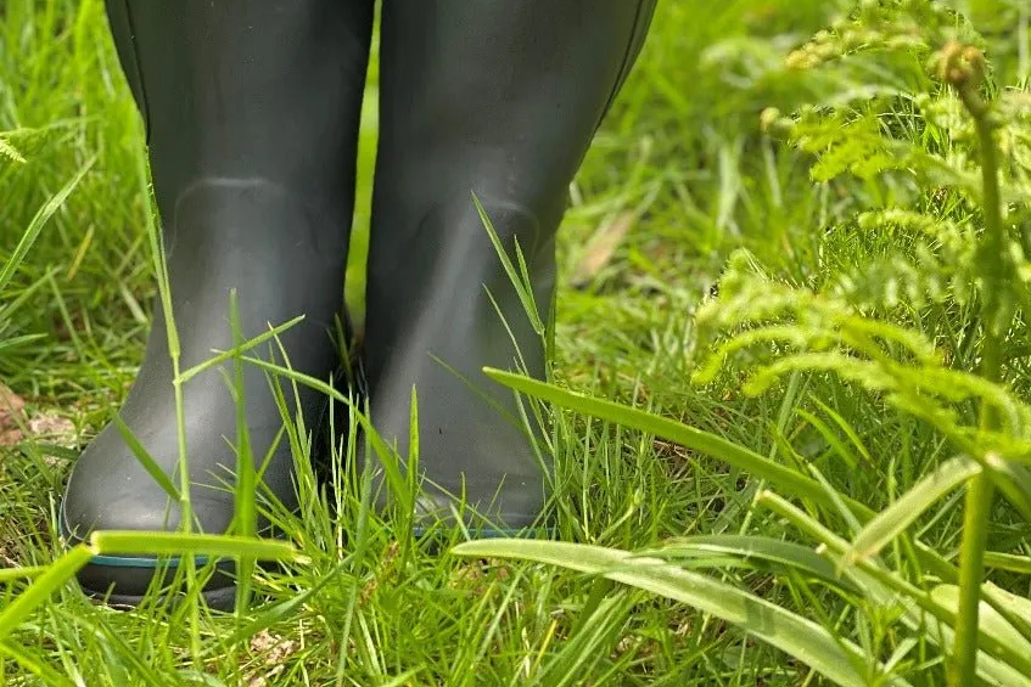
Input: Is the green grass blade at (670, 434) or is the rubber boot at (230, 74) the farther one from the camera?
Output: The more distant is the rubber boot.
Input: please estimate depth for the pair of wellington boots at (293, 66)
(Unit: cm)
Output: The pair of wellington boots at (293, 66) sits about 107.2 cm away.
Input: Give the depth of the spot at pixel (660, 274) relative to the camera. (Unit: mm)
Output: About 1336 mm.
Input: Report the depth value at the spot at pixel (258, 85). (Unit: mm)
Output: It's about 1062 mm away.
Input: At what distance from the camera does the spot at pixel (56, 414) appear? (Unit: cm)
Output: I'd estimate 113.1 cm.
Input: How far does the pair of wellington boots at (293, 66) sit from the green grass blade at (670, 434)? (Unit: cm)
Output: Straight line: 28.8 cm.
